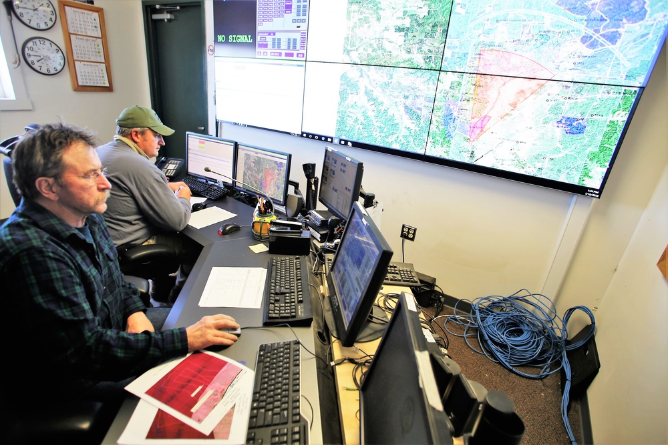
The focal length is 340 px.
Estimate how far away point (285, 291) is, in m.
1.342
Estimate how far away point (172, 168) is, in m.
2.938
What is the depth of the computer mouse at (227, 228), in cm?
193.8
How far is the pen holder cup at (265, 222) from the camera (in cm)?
187.1
